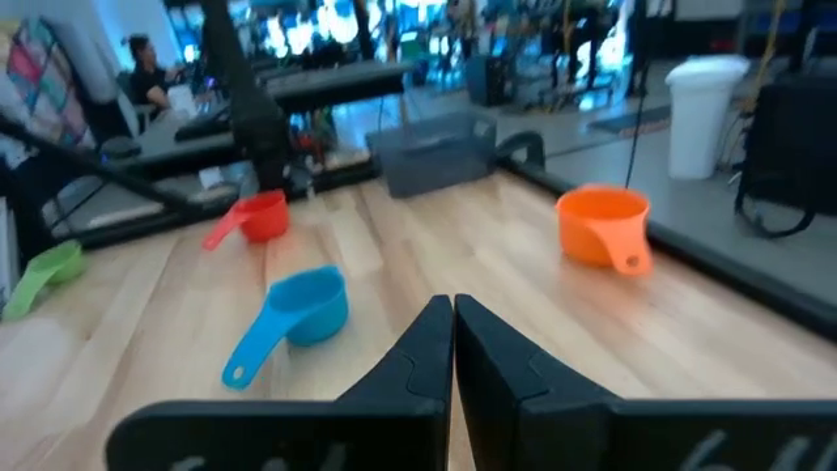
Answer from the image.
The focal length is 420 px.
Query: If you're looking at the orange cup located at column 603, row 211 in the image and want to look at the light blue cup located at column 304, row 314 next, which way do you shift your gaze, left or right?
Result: left
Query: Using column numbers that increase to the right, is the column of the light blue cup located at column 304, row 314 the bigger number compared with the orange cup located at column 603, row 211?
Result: no
